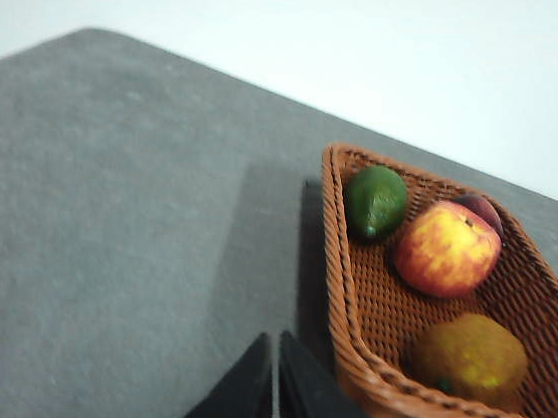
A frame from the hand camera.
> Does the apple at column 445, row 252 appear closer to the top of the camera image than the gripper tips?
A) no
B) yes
B)
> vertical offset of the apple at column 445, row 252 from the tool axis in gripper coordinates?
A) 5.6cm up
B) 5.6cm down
B)
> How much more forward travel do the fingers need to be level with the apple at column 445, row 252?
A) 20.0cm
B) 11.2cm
A)
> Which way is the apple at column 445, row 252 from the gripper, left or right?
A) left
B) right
B)
